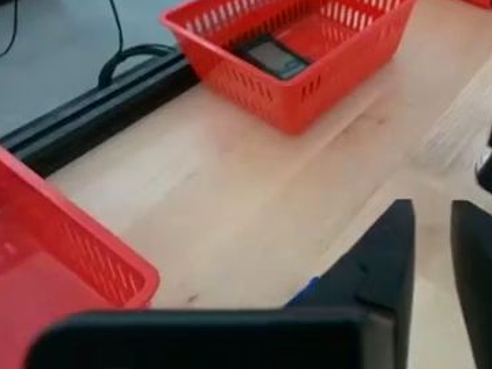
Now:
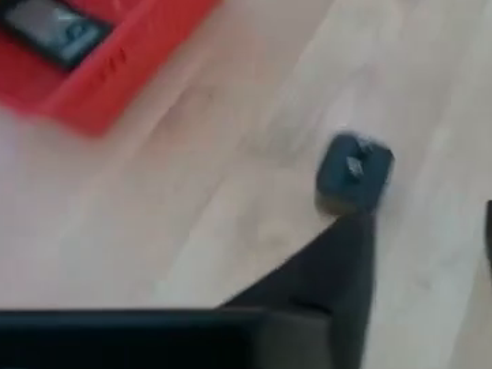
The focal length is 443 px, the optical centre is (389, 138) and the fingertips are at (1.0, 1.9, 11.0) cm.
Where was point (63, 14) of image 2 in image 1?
[284, 54]
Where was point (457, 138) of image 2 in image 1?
out of view
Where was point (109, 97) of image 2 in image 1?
[308, 109]
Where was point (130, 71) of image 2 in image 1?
[323, 95]
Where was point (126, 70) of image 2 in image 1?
[320, 93]
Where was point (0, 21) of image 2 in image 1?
[245, 54]
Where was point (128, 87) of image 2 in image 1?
[320, 107]
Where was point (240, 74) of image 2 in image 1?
[402, 110]
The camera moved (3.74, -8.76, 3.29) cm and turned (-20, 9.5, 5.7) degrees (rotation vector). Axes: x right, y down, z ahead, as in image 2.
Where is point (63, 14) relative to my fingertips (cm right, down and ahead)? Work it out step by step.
Match in image 1: (284, 54)
Lens distortion: small
Corrected for the turn = (284, 54) rotated by (20, -9.5, -5.7) degrees = (162, -119)
Disparity in y = -119 - 14 = -133 px
Pixels from centre = -119 - 138 = -257 px
Depth = (focal length * move down - pixels from centre * move ahead) / disparity = (443 * (-8.76) - (-257) * 3.29) / (-133) = (-3880.68 - (-845.53)) / (-133) = -3035.15 / (-133) = 22.8 cm
Right of the camera ≈ -17.0 cm
Down from the camera ≈ -6.5 cm
From the fingertips = (right, down, depth) - fingertips = (-17.0, -6.5, 22.8) - (1.0, 1.9, 11.0) = (-18.0, -8.4, 11.8) cm
If I closed now, would that point be between the fingertips? no
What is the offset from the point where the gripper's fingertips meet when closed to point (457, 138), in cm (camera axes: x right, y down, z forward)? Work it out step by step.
Match in image 1: out of view, so can't triangulate
Depth by eye ≈ 25.9 cm
Right of the camera = (x - centre x) * depth / focal length = (457 - 389) * 25.9 / 443 = 4.0 cm
Down from the camera = (y - centre y) * depth / focal length = (138 - 138) * 25.9 / 443 = 0.0 cm
From the fingertips = (right, down, depth) - fingertips = (4.0, 0.0, 25.9) - (1.0, 1.9, 11.0) = (3.0, -1.9, 14.9) cm
If I closed now, would that point be between the fingertips? no
